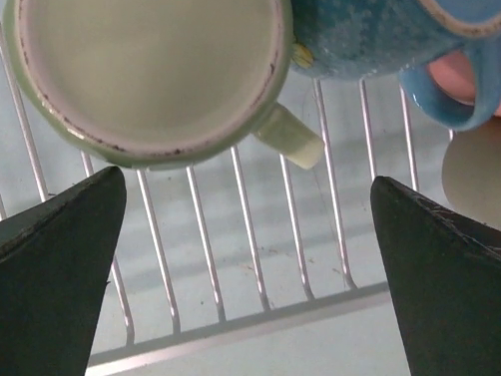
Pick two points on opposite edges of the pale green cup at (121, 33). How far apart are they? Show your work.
Actual span ≈ 7.8 cm
Opposite edges: (5, 35), (292, 31)
Span in the image = √((292 - 5)² + (35 - 31)²) = 287 px
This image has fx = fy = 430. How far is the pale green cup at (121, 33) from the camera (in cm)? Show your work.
Depth = focal length · actual span / span in the image = 430 · 7.8 / 287 = 11.7 cm
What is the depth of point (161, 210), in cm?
25.8
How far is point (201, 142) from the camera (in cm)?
12.3
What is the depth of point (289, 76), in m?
0.256
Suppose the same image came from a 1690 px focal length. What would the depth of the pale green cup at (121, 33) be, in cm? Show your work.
Depth = focal length · actual span / span in the image = 1690 · 7.8 / 287 = 45.9 cm
